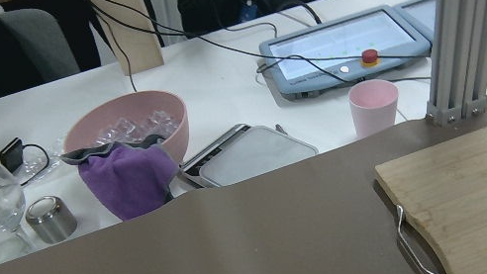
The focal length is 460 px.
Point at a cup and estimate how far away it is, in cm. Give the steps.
Location: (373, 98)
Edges: (352, 111), (396, 102)
Apparent size = √((396 - 352)² + (111 - 102)²) = 45 px
Physical size ≈ 6.6 cm
Distance = focal length × physical size / apparent size = 460 × 6.6 / 45 = 67.5 cm
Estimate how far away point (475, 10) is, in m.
0.481
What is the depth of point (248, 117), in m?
0.849
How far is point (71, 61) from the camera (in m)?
1.206
